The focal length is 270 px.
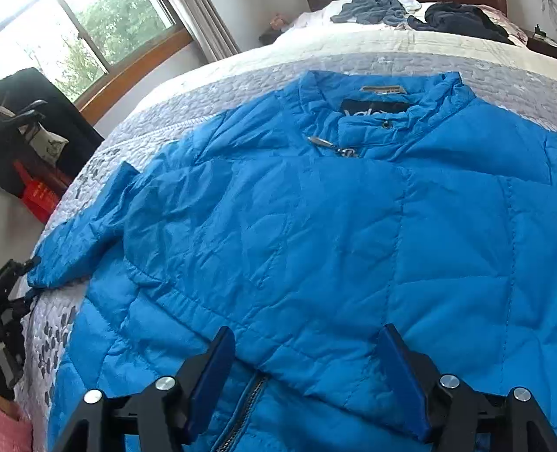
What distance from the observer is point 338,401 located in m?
0.098

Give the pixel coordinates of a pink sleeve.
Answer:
(10, 451)

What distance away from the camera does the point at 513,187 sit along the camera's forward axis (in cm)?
11.5

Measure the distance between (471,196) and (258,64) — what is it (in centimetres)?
47.4

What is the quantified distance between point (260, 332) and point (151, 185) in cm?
18.0

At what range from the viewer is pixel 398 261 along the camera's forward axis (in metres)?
0.124

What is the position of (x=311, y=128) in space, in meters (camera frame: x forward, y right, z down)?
(0.228, 0.027, -0.087)

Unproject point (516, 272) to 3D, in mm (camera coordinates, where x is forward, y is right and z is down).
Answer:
(94, 118, 19)

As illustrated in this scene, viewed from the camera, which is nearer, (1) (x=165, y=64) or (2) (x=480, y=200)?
(2) (x=480, y=200)

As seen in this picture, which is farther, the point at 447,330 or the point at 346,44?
the point at 346,44

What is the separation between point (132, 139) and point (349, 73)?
435 millimetres

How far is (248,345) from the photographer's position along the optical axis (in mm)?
131

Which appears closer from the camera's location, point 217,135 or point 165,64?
point 217,135

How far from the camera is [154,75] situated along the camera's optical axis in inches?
58.05

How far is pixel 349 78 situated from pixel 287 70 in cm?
15.3

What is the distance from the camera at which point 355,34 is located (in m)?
0.421

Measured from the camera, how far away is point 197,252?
0.180 m

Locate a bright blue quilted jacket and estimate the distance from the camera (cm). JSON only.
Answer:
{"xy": [350, 233], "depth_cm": 14.3}

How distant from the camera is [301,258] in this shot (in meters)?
0.146
